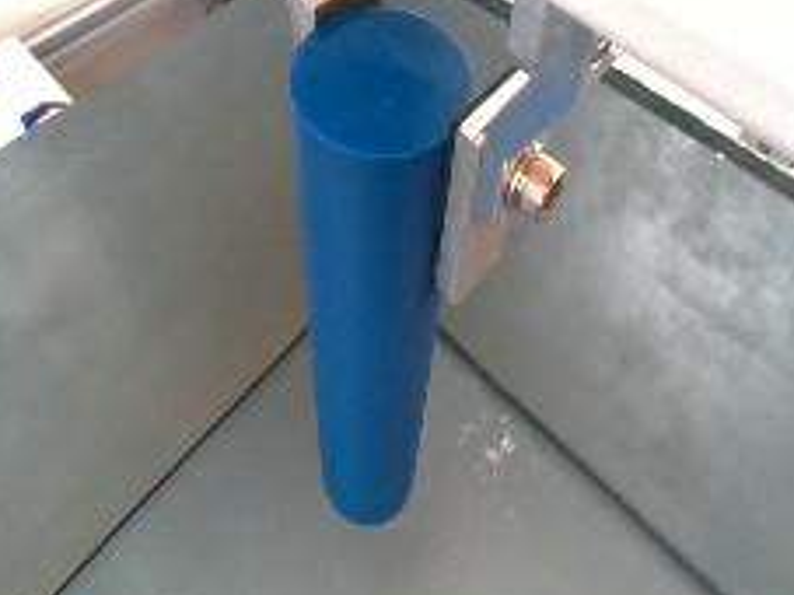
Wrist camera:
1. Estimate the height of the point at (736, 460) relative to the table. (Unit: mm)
58
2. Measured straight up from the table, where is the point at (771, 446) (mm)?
71
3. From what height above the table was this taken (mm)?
402
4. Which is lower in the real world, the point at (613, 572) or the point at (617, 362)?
point at (613, 572)
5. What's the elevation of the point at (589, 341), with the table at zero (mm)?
58
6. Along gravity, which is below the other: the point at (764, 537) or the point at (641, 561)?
point at (641, 561)
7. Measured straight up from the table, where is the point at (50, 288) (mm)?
112
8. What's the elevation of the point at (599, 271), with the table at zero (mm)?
87
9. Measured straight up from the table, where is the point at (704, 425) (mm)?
61
